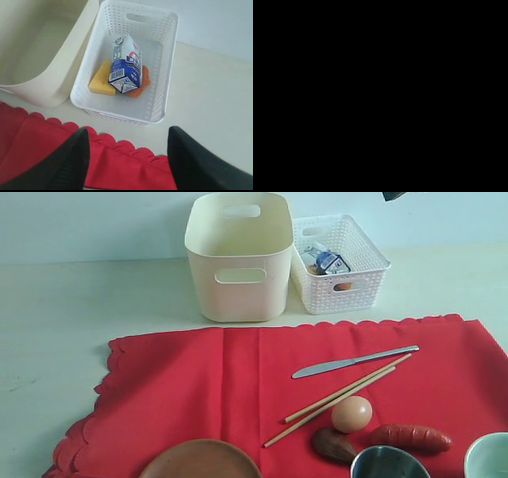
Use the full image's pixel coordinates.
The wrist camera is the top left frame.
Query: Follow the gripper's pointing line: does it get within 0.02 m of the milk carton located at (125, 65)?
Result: Yes
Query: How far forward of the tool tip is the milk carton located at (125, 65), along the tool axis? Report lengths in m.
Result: 0.234
